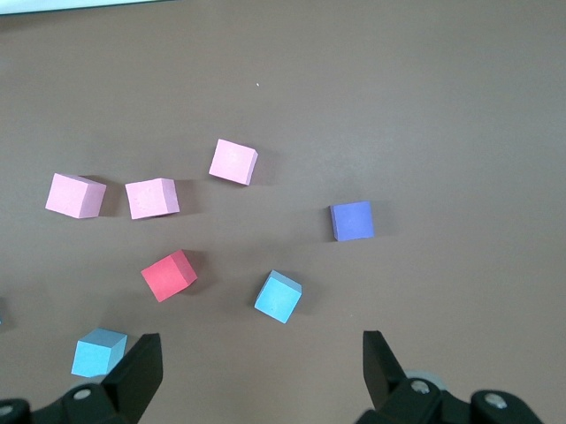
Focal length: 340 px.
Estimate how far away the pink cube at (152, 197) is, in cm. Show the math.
True size: about 7.6 cm
Opposite edges: (129, 202), (175, 193)
Size in pixels = sqrt((175 - 129)^2 + (202 - 193)^2) = 47 px
Distance = focal length * true size / size in pixels = 340 * 7.6 / 47 = 55.0 cm
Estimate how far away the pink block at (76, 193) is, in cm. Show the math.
True size: about 6.7 cm
Opposite edges: (70, 215), (81, 177)
Size in pixels = sqrt((81 - 70)^2 + (215 - 177)^2) = 40 px
Distance = focal length * true size / size in pixels = 340 * 6.7 / 40 = 57.0 cm
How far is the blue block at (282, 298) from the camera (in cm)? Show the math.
True size: about 6.2 cm
Opposite edges: (262, 288), (295, 305)
Size in pixels = sqrt((295 - 262)^2 + (305 - 288)^2) = 37 px
Distance = focal length * true size / size in pixels = 340 * 6.2 / 37 = 57.0 cm
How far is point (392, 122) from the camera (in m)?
0.609
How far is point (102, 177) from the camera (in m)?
0.628
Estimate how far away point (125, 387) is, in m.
0.115
